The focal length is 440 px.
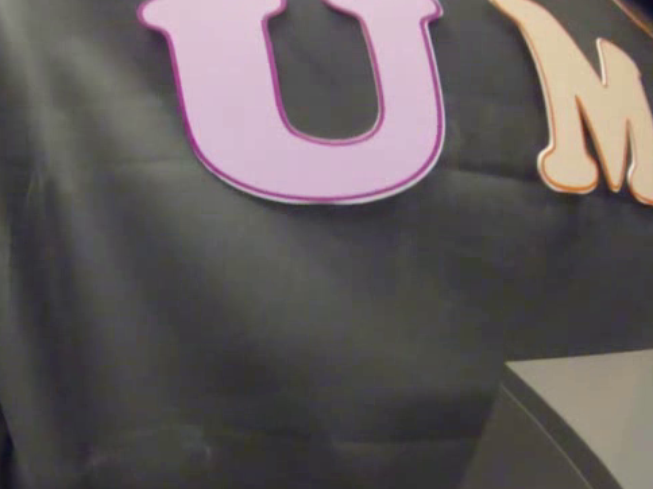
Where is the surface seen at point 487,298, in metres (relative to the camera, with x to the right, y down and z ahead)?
(0.189, 0.056, 0.484)

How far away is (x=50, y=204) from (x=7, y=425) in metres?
0.28

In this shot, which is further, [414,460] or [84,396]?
[414,460]

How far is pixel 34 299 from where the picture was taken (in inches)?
13.85

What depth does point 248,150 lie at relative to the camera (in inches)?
17.18

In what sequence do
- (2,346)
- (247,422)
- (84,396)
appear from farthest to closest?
(247,422) > (84,396) > (2,346)

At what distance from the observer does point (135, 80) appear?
41.1 cm

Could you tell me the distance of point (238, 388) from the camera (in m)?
0.47

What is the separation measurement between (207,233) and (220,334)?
0.13 meters

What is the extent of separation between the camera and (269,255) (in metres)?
0.46

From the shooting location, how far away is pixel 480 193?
1.497ft

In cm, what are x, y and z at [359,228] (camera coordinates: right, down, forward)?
(3.5, -2.0, 46.0)

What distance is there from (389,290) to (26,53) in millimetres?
483

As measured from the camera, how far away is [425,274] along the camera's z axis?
1.558ft

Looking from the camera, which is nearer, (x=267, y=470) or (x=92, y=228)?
(x=92, y=228)

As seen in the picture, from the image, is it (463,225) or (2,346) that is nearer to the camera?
(2,346)

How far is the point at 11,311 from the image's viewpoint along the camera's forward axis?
1.053ft

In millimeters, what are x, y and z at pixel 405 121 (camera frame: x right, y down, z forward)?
(89, -142, 431)

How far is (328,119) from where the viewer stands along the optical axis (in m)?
0.43

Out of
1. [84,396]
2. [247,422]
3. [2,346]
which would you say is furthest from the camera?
[247,422]

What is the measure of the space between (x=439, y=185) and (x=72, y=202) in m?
0.38

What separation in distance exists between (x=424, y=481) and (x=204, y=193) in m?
0.50

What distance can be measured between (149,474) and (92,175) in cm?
43.0
